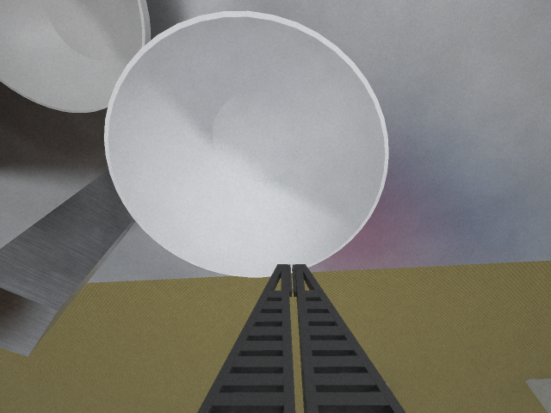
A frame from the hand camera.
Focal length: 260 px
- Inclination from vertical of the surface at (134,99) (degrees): 17 degrees
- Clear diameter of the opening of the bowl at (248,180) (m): 0.143 m
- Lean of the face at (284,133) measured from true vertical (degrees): 90 degrees
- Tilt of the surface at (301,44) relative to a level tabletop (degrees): 72 degrees
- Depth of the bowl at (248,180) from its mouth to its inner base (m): 0.072 m
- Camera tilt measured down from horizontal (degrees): 58 degrees
